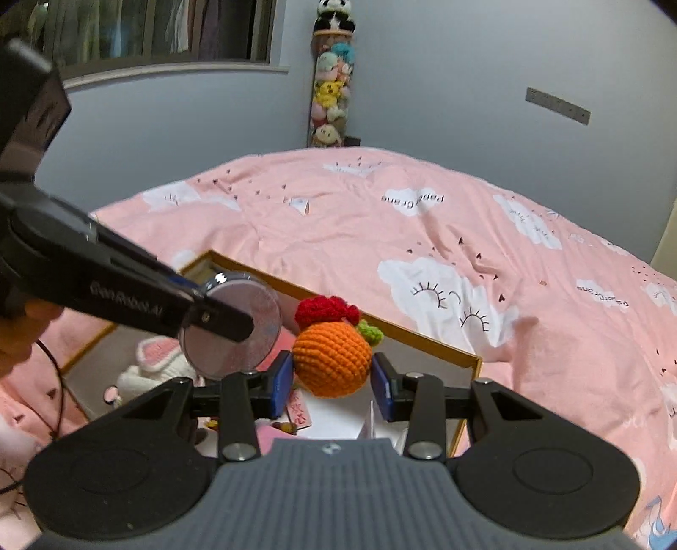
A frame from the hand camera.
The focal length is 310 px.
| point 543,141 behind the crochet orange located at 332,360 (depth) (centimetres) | 123 |
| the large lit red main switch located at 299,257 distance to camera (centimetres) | large lit red main switch not visible |
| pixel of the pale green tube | no pale green tube visible |
